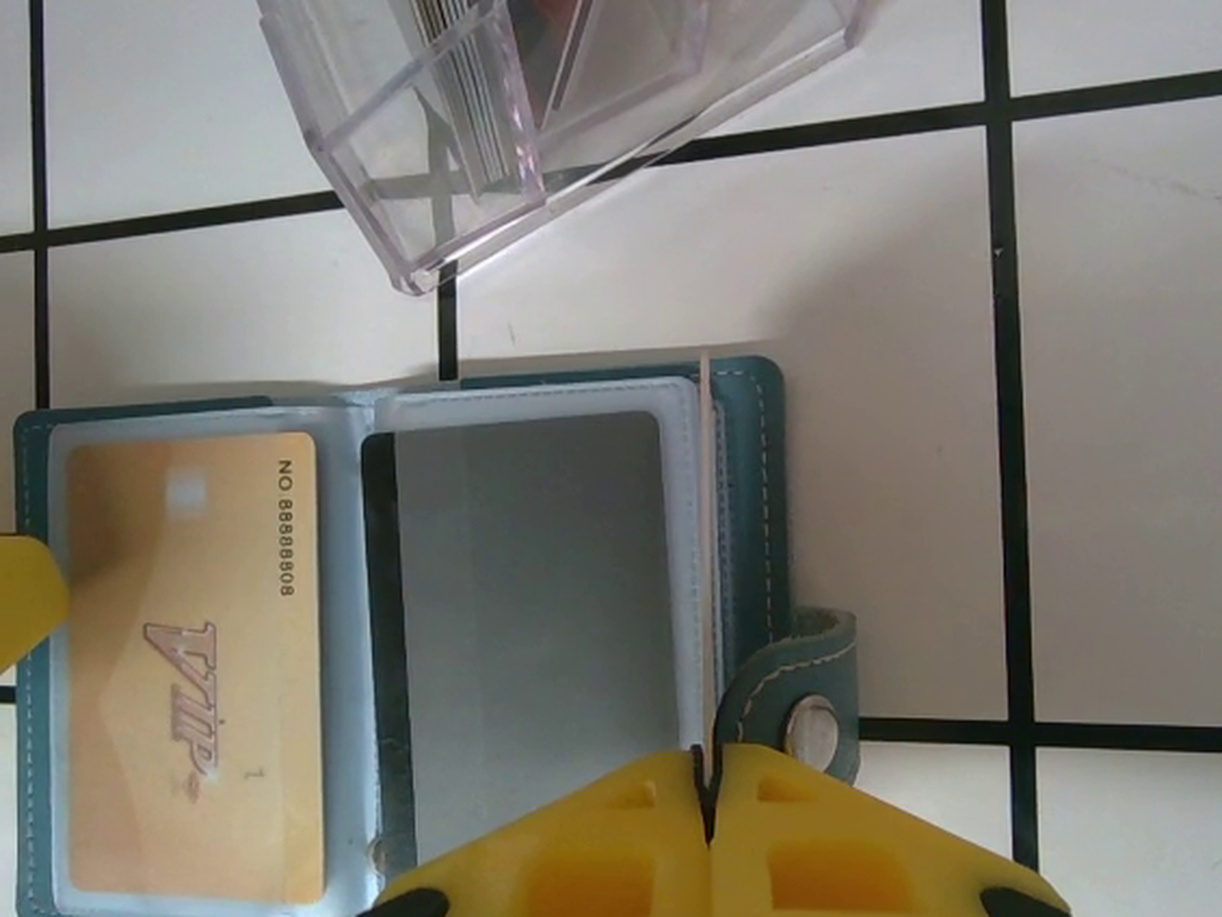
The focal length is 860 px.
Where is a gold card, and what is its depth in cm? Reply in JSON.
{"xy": [195, 647], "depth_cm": 15.9}
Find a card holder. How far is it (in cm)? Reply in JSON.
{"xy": [492, 649], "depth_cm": 14.5}
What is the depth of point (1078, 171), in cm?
13.4
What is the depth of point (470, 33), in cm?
10.7
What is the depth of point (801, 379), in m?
0.145
